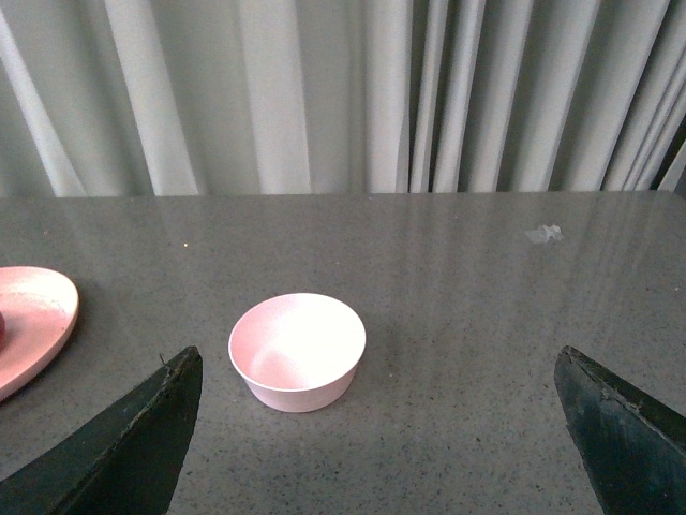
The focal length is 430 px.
| the surface at (363,117) depth (meters) | 0.68 |
| the surface at (370,230) depth (meters) | 0.64 |
| the bowl seen at (297,350) depth (meters) | 0.43 |
| the surface at (493,254) depth (meters) | 0.58 |
